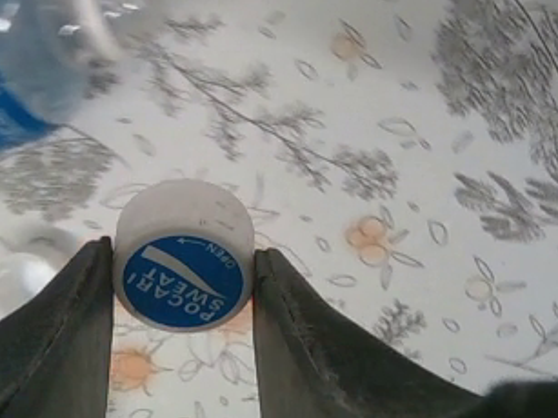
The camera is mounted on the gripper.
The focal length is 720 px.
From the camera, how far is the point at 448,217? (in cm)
about 25.0 cm
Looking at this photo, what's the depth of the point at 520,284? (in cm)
about 25.4 cm
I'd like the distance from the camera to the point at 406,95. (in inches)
about 9.4 in
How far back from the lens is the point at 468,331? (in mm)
about 260 mm
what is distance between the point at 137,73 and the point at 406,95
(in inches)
about 3.6 in
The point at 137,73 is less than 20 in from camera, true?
yes
